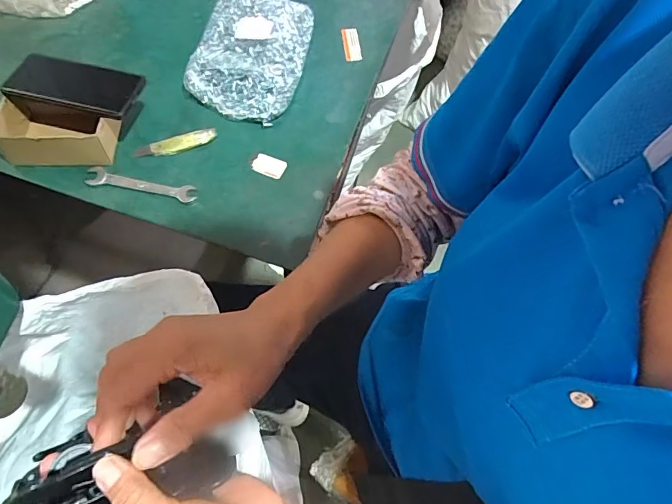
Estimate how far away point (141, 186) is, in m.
0.536
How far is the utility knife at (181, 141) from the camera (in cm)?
58.0
